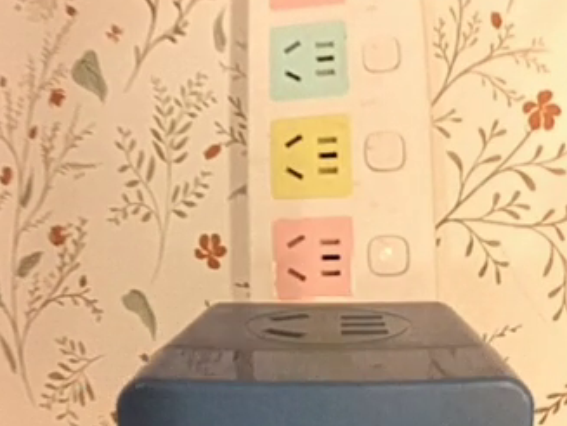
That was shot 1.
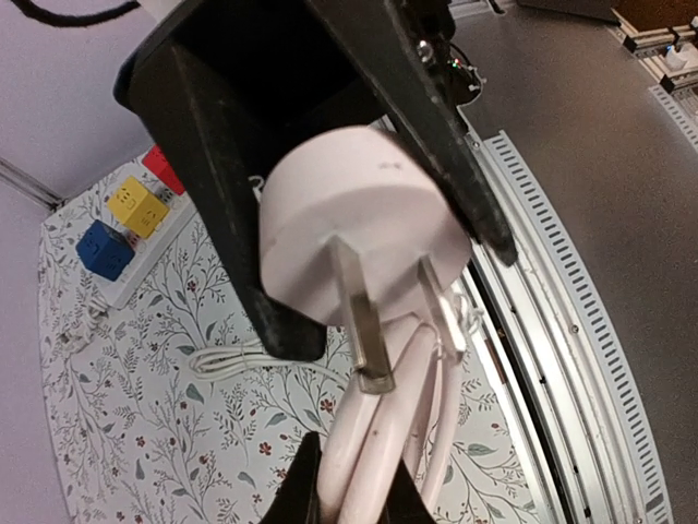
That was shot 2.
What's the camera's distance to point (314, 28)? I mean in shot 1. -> 246 mm
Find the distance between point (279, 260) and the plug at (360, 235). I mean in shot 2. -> 14 mm
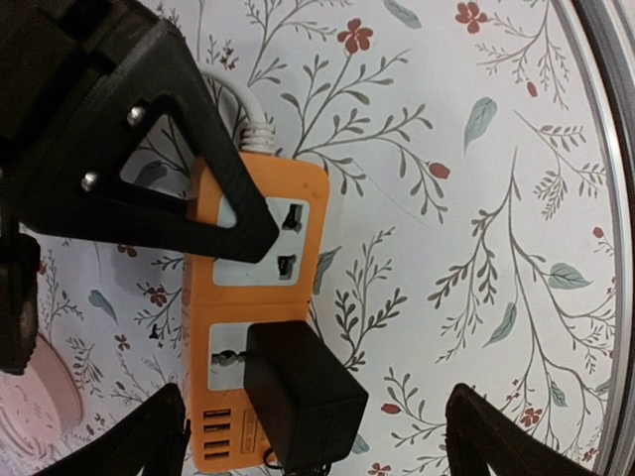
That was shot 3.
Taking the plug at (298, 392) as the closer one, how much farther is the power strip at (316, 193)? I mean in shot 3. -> 32 mm
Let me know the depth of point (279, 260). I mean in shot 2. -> 63 mm
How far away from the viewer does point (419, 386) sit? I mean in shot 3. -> 169 mm
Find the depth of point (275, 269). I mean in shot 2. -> 65 mm
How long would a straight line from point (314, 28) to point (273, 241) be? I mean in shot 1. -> 93 mm
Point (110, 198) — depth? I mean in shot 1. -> 303 mm
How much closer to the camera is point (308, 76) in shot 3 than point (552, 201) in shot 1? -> 90 mm
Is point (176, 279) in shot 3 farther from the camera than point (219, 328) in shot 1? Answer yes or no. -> yes
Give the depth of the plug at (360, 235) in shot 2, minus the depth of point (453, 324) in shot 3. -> -99 mm
